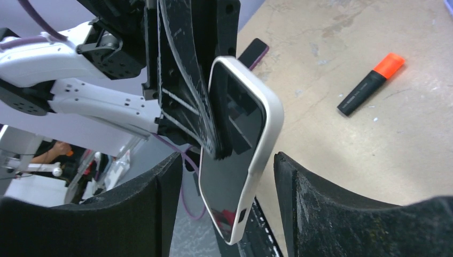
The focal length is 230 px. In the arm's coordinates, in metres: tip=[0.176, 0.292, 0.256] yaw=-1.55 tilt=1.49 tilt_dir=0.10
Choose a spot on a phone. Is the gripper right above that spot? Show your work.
Phone: at (234, 155)
Where the gripper would land: (235, 159)
Offset right in the image ≈ -0.001 m
Offset up in the image ≈ 0.004 m
Image right, in the arm's axes = (cos(yaw), sin(yaw)) = (cos(-1.55), sin(-1.55)) = (0.021, -1.000)
Image up, in the arm's axes = (-sin(yaw), cos(yaw)) = (1.000, 0.021)
Move = offset right × image right + offset up × image up = -0.001 × (0.021, -1.000) + 0.004 × (1.000, 0.021) = (0.004, 0.001) m
New position = tip + move = (0.176, 0.292) + (0.004, 0.001) = (0.180, 0.293) m
Length of the move = √(0.004² + 0.001²) = 0.004 m
Lined up (within 0.02 m)? 0.004 < 0.02, so yes
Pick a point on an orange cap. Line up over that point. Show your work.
Orange cap: at (389, 65)
Where the gripper would land: (235, 159)
Offset right in the image ≈ 0.101 m
Offset up in the image ≈ 0.188 m
Image right, in the arm's axes = (cos(yaw), sin(yaw)) = (cos(-1.55), sin(-1.55)) = (0.021, -1.000)
Image up, in the arm's axes = (-sin(yaw), cos(yaw)) = (1.000, 0.021)
Move = offset right × image right + offset up × image up = 0.101 × (0.021, -1.000) + 0.188 × (1.000, 0.021) = (0.190, -0.097) m
New position = tip + move = (0.176, 0.292) + (0.190, -0.097) = (0.366, 0.195) m
Length of the move = √(0.190² + (-0.097)²) = 0.213 m
Lined up before the move (within 0.02 m)? 0.213 ≥ 0.02, so no
